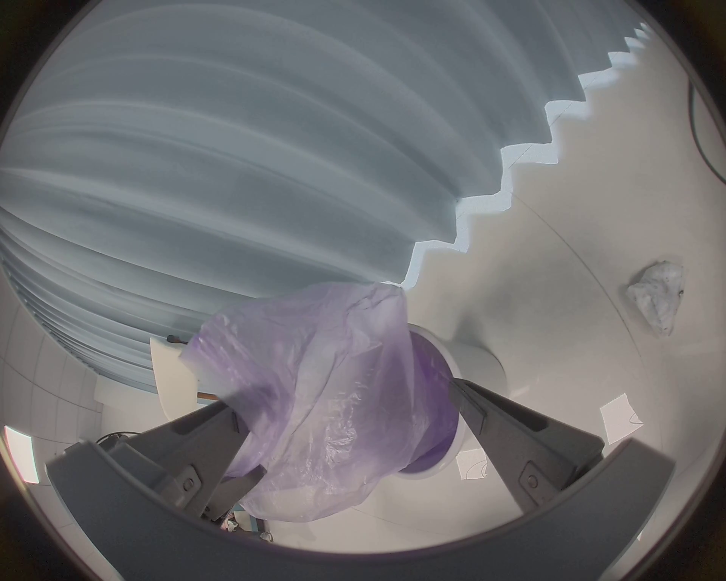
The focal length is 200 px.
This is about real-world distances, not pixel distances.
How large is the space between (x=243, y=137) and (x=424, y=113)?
321 mm

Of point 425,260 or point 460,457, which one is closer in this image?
point 460,457

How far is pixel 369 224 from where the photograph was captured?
521 mm

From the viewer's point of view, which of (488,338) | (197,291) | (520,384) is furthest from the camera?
(197,291)

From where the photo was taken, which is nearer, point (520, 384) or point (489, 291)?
point (520, 384)

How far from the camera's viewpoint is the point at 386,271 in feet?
1.922

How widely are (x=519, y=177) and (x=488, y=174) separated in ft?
0.309

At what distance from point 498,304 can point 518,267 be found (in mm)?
89

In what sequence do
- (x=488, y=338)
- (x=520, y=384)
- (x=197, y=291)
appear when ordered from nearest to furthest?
1. (x=520, y=384)
2. (x=488, y=338)
3. (x=197, y=291)

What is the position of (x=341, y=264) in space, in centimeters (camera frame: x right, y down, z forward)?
(-5.9, -7.5, 53.7)

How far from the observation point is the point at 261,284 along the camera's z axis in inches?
20.82

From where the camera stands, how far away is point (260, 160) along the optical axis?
33.8 centimetres

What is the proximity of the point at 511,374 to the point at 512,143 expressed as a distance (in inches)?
21.97

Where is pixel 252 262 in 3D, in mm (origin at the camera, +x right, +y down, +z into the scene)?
(-310, -81, 506)

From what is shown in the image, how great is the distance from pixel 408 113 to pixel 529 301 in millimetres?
423

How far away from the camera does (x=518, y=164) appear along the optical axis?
0.355 m

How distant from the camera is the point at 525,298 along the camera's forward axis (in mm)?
325

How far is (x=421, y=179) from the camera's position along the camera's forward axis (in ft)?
1.282

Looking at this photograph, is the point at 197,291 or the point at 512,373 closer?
the point at 512,373

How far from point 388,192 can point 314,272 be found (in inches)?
13.91

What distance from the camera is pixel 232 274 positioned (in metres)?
0.481

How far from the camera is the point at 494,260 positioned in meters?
0.398

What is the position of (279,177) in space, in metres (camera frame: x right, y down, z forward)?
(-0.188, -0.256, 0.383)
